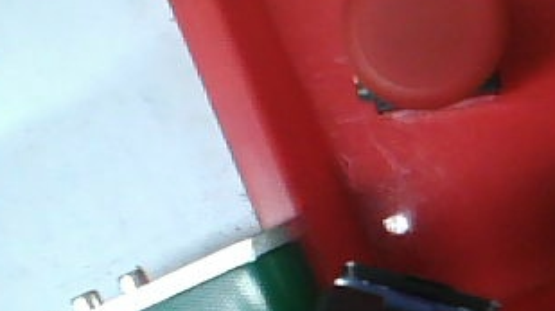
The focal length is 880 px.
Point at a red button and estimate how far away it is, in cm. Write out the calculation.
Pixel: (424, 17)
Edges: (347, 39), (505, 12)
Apparent size = sqrt((505 - 347)^2 + (39 - 12)^2) = 160 px
Physical size: about 3.6 cm
Depth = focal length * physical size / apparent size = 880 * 3.6 / 160 = 19.8 cm
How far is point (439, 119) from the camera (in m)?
0.28
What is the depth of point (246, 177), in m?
0.25
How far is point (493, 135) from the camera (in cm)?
27.1
